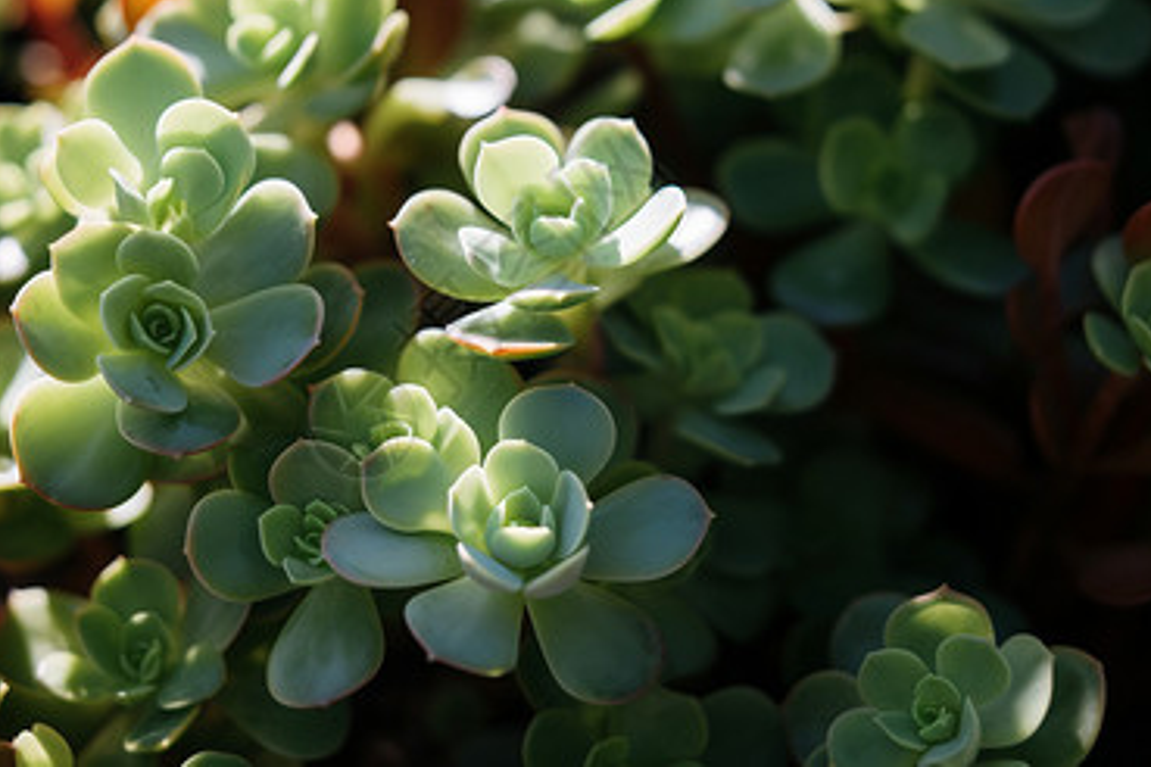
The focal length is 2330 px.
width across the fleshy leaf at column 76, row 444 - 23 mm.
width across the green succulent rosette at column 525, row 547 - 52 mm.
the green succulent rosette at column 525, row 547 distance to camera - 338 mm.
